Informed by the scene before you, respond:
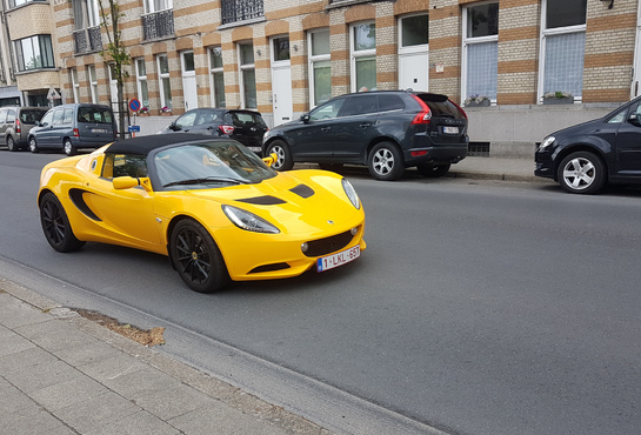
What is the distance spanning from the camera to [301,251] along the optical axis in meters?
4.89

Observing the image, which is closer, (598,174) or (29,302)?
(29,302)

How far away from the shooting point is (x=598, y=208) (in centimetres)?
829

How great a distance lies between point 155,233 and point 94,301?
84 centimetres

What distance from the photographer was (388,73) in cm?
1730

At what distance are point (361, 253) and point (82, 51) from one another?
2936 centimetres

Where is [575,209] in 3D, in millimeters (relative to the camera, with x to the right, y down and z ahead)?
(3657, -112, 8246)

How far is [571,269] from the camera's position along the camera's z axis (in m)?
5.43

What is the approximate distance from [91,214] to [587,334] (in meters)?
5.10

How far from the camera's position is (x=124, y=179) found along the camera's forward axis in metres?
5.43

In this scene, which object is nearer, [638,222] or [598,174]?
[638,222]

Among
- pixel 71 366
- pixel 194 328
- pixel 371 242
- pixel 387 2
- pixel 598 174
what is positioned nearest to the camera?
pixel 71 366

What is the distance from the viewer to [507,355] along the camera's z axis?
12.3 ft

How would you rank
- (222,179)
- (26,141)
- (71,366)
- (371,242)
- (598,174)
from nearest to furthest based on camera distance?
(71,366), (222,179), (371,242), (598,174), (26,141)

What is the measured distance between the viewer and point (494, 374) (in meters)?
3.52

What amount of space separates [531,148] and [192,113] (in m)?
9.81

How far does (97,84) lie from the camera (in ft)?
99.8

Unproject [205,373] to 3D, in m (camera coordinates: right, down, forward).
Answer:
(-0.73, 0.99, 3.60)

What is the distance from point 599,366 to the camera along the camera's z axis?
358 centimetres

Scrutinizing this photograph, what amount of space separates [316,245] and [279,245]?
38 cm

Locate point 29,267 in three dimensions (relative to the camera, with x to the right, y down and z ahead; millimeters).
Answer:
(-3315, 570, 6409)

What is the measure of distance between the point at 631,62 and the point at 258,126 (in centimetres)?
988

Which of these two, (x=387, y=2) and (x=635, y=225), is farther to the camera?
(x=387, y=2)
